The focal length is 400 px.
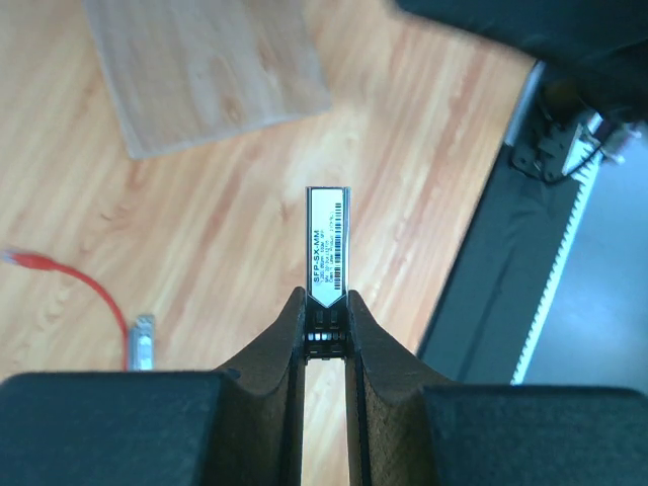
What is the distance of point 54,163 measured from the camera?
40.1cm

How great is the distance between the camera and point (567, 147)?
490mm

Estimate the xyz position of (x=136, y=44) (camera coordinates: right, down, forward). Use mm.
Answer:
(-203, -210, 407)

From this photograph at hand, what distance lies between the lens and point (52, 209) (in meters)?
0.400

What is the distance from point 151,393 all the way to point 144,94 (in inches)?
17.61

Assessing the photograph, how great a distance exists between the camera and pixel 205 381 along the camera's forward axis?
0.035 metres

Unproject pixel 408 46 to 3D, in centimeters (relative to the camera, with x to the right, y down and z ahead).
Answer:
(9.3, -23.9, 46.9)

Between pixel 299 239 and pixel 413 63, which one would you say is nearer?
pixel 299 239

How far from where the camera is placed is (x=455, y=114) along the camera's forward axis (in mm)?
476

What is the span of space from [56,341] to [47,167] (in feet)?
0.583

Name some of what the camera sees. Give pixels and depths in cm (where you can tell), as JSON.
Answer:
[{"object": "labelled SFP transceiver module", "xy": [328, 243], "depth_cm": 11.3}, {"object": "grey metal stub", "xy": [143, 341], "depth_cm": 40.1}, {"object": "thin red cable", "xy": [92, 282]}]

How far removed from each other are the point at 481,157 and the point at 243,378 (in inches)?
18.64

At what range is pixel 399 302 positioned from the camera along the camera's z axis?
17.99 inches

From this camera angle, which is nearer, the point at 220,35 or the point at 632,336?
the point at 220,35

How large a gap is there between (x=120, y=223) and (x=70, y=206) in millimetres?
52

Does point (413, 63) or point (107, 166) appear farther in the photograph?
point (413, 63)

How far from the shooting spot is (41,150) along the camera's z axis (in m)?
0.400

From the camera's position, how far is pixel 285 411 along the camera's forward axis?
61 millimetres
